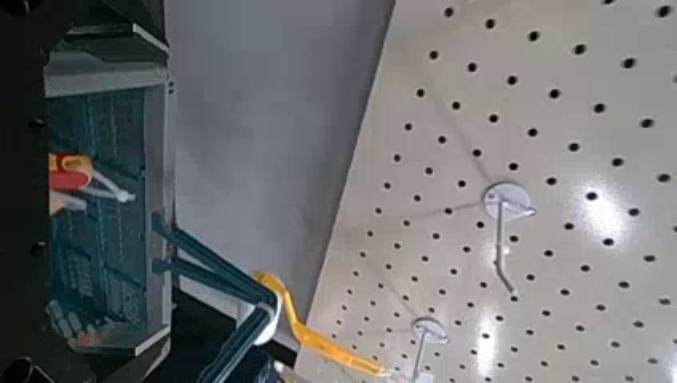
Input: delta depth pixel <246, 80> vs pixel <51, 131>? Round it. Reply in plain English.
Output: The depth gap between pixel <51, 131> and the farther pixel <246, 80> is 8 cm.
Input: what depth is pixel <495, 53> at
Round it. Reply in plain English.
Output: The z-distance from the camera to pixel <495, 53> is 24 cm.
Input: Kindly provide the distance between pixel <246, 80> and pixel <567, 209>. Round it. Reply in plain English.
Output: From pixel <246, 80> to pixel <567, 209> it is 32 cm.
